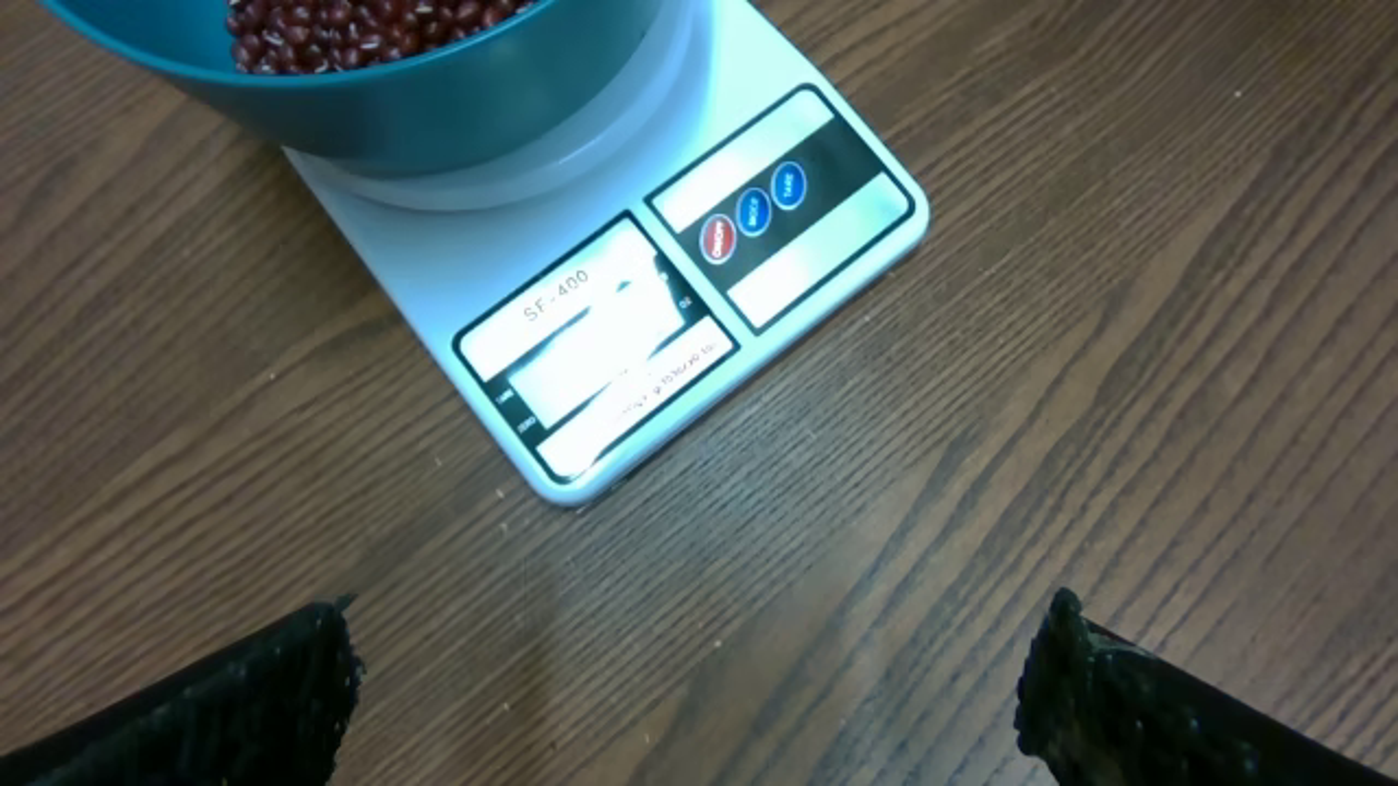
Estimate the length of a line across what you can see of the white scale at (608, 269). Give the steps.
True size ≈ 15.1 cm
Edge pixels: (422, 341), (803, 56)
Size in the image = √((803 − 422)² + (341 − 56)²) = 476 px
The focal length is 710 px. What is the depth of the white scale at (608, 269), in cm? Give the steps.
Depth = focal length × true size / size in the image = 710 × 15.1 / 476 = 22.5 cm
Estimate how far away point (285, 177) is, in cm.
24.9
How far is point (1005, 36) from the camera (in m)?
0.255
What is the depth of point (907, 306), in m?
0.230
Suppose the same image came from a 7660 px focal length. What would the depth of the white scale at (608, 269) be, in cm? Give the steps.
Depth = focal length × true size / size in the image = 7660 × 15.1 / 476 = 243.0 cm
